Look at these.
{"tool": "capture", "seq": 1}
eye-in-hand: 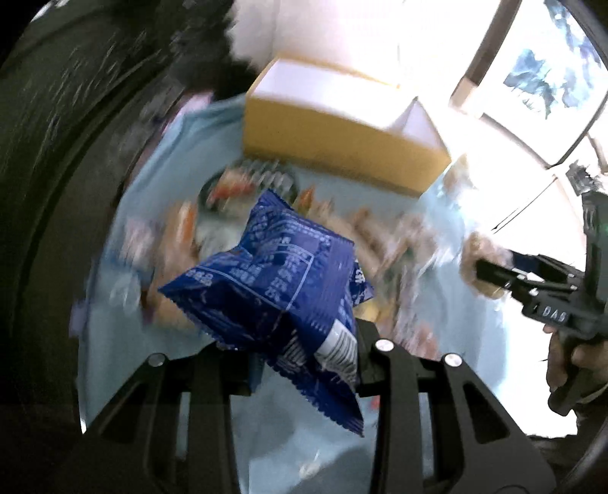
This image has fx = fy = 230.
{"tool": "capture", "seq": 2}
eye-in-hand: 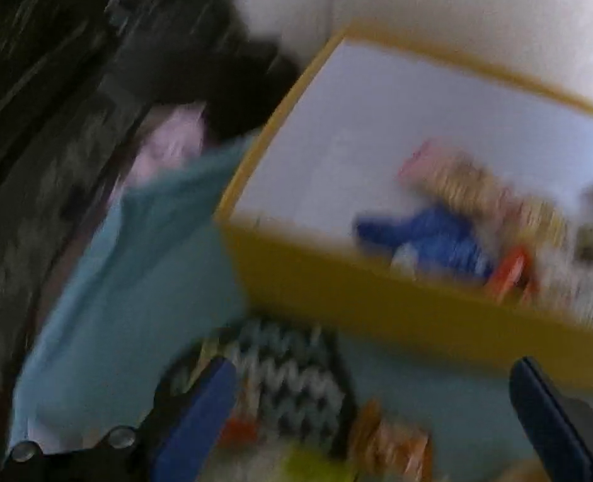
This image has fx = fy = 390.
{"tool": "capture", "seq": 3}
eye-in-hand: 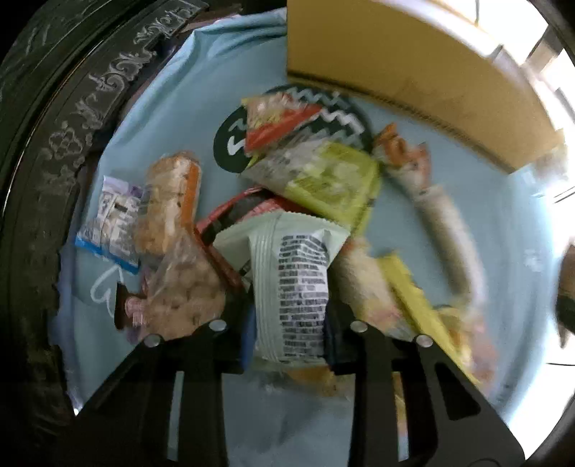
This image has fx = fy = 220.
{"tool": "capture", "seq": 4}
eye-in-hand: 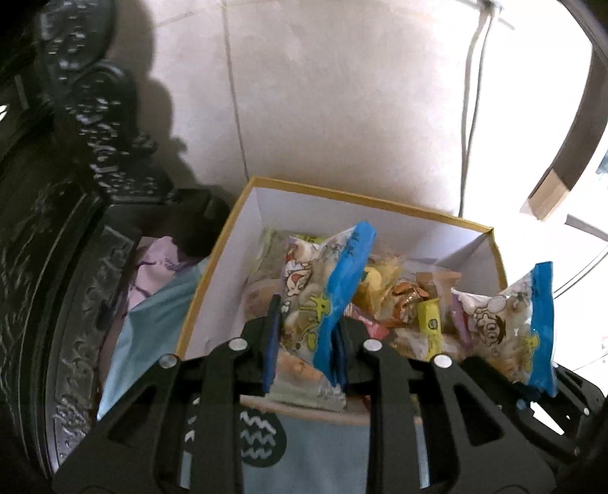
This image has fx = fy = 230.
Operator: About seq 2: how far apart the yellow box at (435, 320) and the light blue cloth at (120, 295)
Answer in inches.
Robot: 9.8
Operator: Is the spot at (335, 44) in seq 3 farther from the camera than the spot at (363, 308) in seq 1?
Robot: no
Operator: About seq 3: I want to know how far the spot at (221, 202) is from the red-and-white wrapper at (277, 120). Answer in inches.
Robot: 3.1
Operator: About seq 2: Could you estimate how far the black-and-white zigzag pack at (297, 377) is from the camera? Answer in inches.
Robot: 10.2
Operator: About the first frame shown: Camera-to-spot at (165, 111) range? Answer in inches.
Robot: 12.5
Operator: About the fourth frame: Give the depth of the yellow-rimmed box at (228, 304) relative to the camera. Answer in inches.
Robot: 9.9
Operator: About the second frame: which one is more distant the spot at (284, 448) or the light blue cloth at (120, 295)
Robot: light blue cloth at (120, 295)
